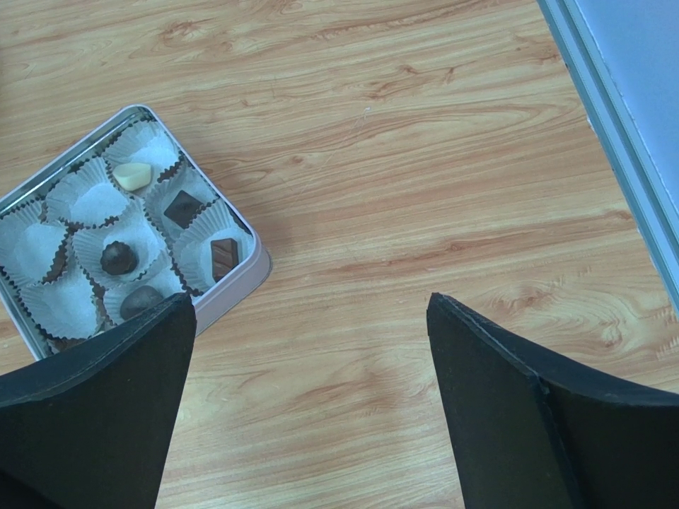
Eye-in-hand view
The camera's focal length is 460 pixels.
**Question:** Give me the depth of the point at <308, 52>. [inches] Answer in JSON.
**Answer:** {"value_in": 17.9}

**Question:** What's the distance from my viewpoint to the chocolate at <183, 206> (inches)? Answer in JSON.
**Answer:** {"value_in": 15.1}

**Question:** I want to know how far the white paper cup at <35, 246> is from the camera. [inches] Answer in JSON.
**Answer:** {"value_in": 14.7}

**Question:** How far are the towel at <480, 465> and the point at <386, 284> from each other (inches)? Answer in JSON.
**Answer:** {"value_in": null}

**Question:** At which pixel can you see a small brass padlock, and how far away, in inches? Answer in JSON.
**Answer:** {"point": null, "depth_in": null}

